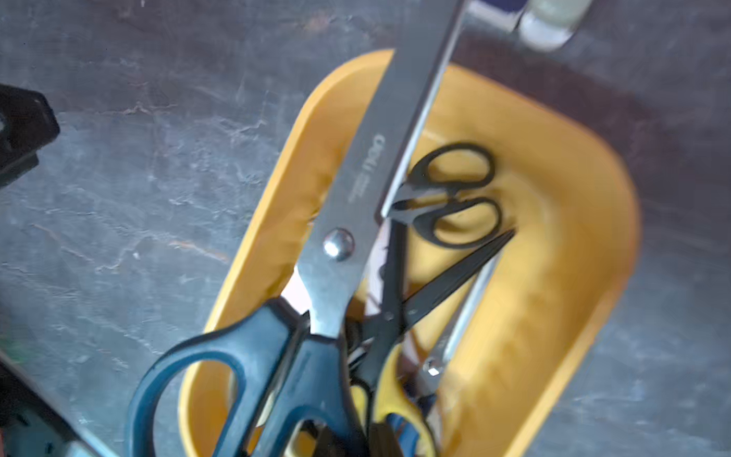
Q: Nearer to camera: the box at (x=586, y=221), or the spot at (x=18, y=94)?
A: Pretty sure it's the spot at (x=18, y=94).
